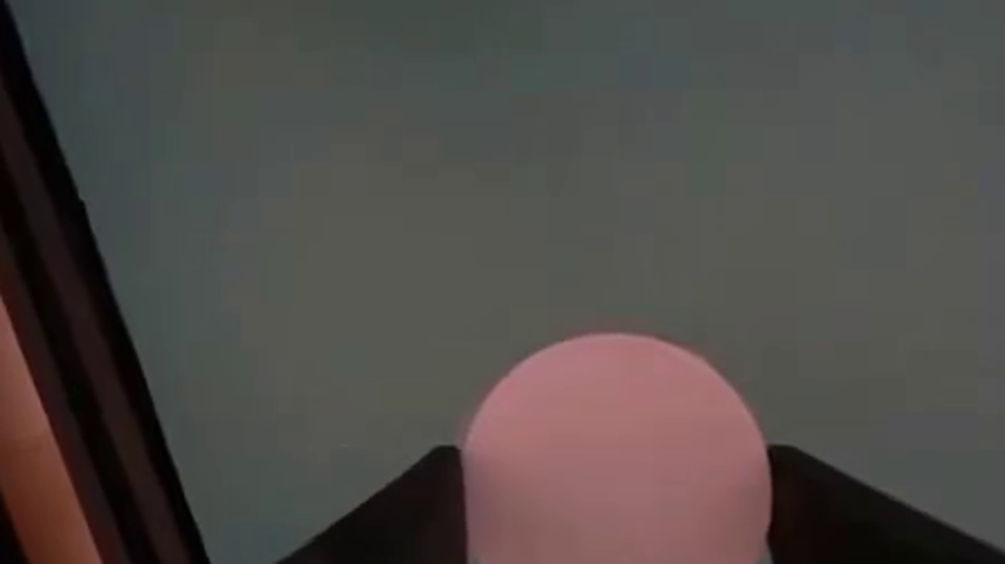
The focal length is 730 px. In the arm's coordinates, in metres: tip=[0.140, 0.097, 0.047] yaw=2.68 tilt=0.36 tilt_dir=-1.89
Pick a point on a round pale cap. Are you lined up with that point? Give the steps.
Round pale cap: pixel (614, 486)
Going straight down, the gripper lands at: (620, 483)
Offset right in the picture ≈ -0.002 m
Offset up in the picture ≈ 0.001 m
Picture right, in the arm's axes = (cos(yaw), sin(yaw)) = (cos(2.68), sin(2.68)) = (-0.895, 0.445)
Picture up, in the arm's axes = (-sin(yaw), cos(yaw)) = (-0.445, -0.895)
Move = offset right × picture right + offset up × picture up = -0.002 × (-0.895, 0.445) + 0.001 × (-0.445, -0.895) = (0.001, -0.002) m
New position = tip + move = (0.140, 0.097) + (0.001, -0.002) = (0.141, 0.095) m
Length of the move = √(0.001² + (-0.002)²) = 0.002 m
Lined up (within 0.02 m)? 0.002 < 0.02, so yes
